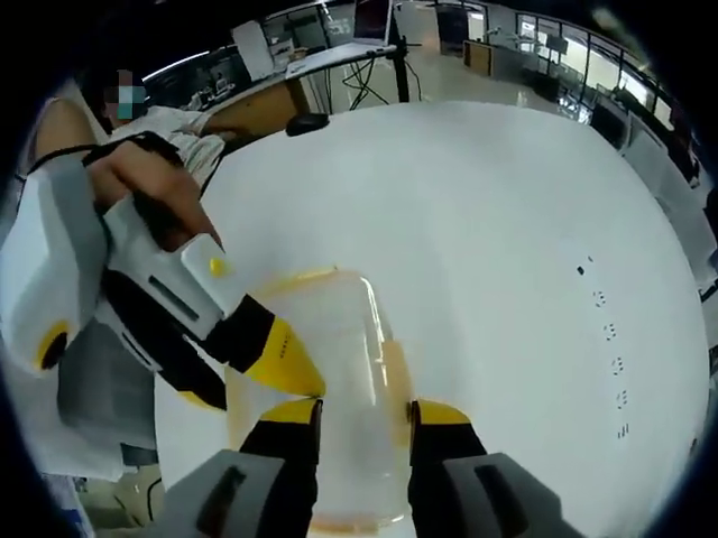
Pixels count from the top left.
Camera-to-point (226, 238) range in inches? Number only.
12.3

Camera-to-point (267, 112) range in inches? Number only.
51.3

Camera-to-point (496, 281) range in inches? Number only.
8.2

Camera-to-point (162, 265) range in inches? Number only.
2.5

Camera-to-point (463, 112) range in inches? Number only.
14.8

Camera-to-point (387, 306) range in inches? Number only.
8.6

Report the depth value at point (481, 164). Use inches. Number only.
11.3

